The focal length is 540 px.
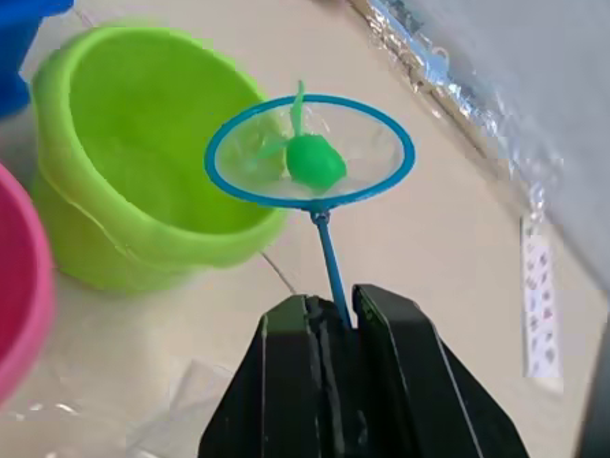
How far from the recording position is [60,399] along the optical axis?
0.24m

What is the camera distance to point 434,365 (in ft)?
0.22

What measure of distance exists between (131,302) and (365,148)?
0.16 metres

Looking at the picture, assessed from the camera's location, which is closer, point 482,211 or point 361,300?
point 361,300

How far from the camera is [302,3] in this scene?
0.54m

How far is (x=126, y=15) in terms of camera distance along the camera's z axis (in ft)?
1.27

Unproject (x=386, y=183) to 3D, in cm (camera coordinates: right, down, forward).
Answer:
(2.7, -1.5, 18.4)

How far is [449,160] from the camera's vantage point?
58.2cm

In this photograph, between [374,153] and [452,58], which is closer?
[374,153]

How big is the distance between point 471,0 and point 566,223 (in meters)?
0.30

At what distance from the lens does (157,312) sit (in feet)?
0.97

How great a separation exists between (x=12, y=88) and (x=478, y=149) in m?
0.50

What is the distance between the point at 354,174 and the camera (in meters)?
0.19

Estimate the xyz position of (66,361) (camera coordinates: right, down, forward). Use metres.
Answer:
(-0.115, 0.064, 0.255)

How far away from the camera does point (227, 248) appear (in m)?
0.22

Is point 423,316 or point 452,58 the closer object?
point 423,316

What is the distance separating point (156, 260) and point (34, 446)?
0.334 feet

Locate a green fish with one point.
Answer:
(315, 162)
